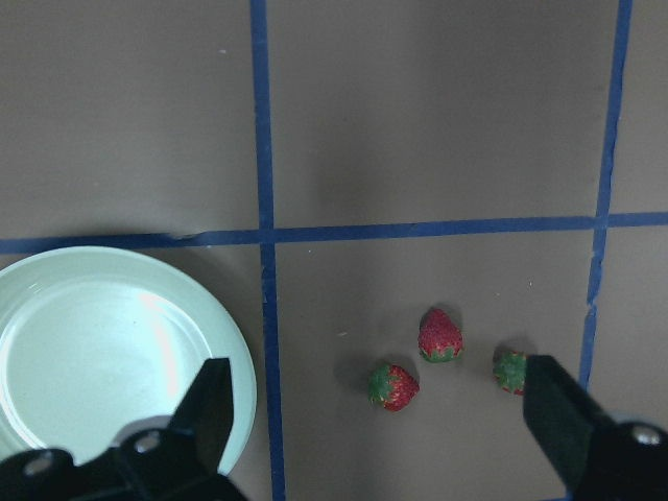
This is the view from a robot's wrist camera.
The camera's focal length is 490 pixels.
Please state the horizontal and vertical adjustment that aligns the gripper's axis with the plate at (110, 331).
149 millimetres left; 34 millimetres down
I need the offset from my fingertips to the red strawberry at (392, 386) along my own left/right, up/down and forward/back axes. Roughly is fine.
17 millimetres right; 77 millimetres down; 137 millimetres forward
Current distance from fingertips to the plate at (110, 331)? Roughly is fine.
192 millimetres
